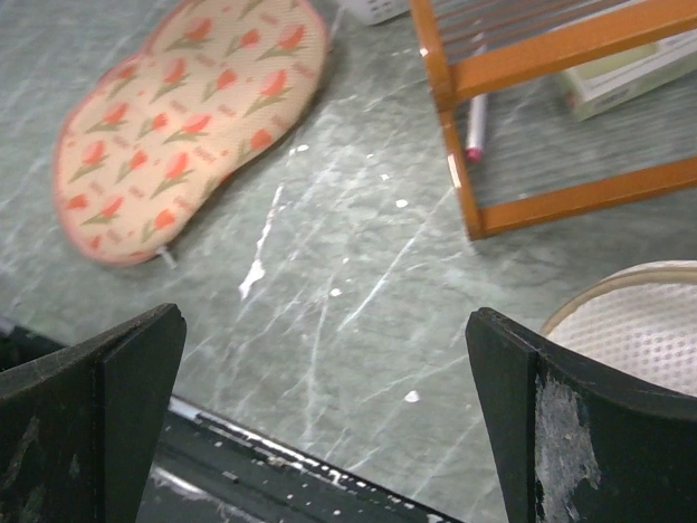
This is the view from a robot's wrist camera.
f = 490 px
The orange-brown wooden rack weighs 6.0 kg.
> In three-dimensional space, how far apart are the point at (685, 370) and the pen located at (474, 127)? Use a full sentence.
The real-world distance between the point at (685, 370) and the pen located at (474, 127) is approximately 0.229 meters.
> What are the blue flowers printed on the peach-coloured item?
The flowers are orange-red, not blue; they look like tulips.
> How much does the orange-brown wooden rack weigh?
The orange-brown wooden rack weighs 6.0 kg.
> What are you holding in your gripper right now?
Nothing.
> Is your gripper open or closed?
Your gripper is open, with a wide gap between its two jaws.
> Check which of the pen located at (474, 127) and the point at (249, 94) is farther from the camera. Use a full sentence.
From the camera's viewpoint, the farther of the pen located at (474, 127) and the point at (249, 94) is the point at (249, 94).
